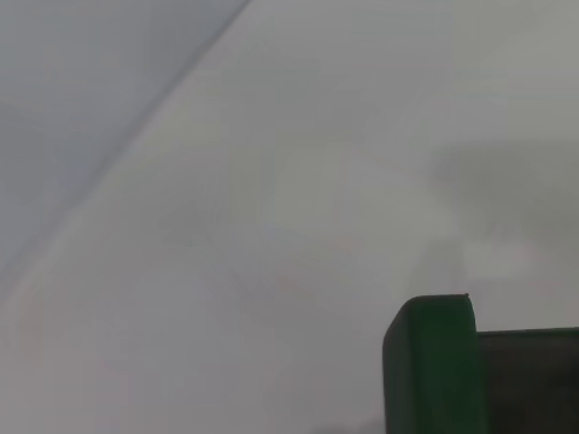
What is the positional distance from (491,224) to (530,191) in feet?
0.087

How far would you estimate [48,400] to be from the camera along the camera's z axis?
0.378m

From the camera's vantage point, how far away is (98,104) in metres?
0.430

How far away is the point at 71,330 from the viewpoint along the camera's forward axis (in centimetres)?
39.6

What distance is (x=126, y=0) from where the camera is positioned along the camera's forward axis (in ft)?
1.362

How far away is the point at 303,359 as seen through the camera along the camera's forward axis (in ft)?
1.157

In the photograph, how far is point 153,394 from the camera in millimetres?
363

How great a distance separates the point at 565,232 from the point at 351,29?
185 mm

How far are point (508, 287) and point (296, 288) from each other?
10.2 cm

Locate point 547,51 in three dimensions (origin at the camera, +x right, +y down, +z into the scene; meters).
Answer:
(0.142, -0.092, 0.413)

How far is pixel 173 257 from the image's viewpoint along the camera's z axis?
1.325 ft

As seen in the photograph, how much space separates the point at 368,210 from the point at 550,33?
5.80 inches

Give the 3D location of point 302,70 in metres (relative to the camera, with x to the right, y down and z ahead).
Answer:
(0.008, -0.090, 0.451)

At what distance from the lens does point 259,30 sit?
0.478m

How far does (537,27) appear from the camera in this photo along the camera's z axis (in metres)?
0.423

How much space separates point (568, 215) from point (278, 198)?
0.486ft

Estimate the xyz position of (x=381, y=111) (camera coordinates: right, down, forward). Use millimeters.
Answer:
(52, -60, 419)

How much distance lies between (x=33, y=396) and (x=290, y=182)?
17.7 cm
